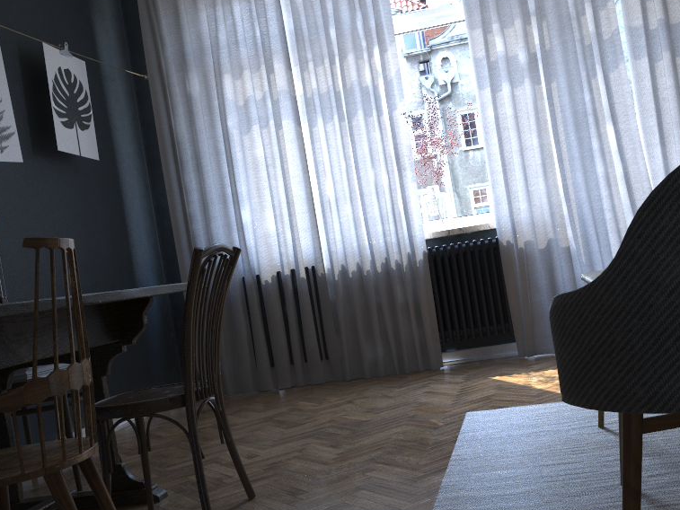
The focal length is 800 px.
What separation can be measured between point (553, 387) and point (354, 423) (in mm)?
936

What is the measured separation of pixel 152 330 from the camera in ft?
16.8

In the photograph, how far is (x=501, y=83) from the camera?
4678 millimetres

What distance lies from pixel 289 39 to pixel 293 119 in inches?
19.2

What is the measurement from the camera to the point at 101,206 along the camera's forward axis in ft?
15.6

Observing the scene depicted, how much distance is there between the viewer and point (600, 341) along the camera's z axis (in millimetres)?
1394

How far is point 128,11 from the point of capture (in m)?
5.43

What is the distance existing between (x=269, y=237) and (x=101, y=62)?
142cm

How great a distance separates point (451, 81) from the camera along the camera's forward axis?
203 inches

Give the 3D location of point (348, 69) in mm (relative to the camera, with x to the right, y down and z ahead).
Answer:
(57, -1129, 4907)

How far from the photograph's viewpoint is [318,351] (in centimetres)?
498

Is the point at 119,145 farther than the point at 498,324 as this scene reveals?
Yes

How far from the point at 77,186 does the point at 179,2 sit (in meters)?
1.45

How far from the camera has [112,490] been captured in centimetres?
277

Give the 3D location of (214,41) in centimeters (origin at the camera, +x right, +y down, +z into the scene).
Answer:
(-78, -133, 510)

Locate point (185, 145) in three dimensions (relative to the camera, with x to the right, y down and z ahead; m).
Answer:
(-0.99, -0.70, 5.21)

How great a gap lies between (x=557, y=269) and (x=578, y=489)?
2699mm

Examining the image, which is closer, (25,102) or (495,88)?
(25,102)

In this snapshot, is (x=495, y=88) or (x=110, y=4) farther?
(x=110, y=4)

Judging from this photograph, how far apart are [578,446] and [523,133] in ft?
8.31

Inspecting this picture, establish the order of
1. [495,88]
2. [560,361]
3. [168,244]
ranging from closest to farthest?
[560,361] < [495,88] < [168,244]

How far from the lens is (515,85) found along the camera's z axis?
465cm

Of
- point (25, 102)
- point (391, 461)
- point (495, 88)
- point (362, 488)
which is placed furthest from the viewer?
point (495, 88)
